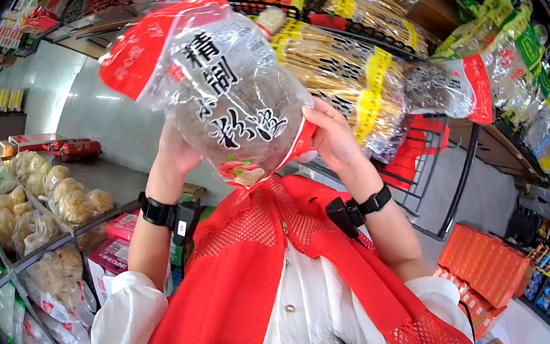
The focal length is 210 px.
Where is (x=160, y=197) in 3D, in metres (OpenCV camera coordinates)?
(-0.169, 0.036, 0.281)

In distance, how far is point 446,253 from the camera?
4.600 ft

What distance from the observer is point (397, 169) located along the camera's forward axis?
1.832 feet

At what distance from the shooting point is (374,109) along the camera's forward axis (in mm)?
420

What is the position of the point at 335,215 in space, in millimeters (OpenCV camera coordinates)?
(89, 64, 304)

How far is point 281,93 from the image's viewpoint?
0.270m

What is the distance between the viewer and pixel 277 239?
0.972 feet

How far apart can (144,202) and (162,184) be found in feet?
0.150

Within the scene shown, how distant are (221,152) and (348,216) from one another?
0.199m

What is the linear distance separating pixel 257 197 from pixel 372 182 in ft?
0.691

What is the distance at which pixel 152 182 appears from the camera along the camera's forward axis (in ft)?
0.912

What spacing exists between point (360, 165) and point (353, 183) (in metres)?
0.030

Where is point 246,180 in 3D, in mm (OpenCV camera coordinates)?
(-40, 13, 300)

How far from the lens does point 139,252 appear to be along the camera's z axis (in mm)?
272

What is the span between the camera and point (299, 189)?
0.500m

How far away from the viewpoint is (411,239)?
11.04 inches

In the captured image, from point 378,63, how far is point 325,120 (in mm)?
300
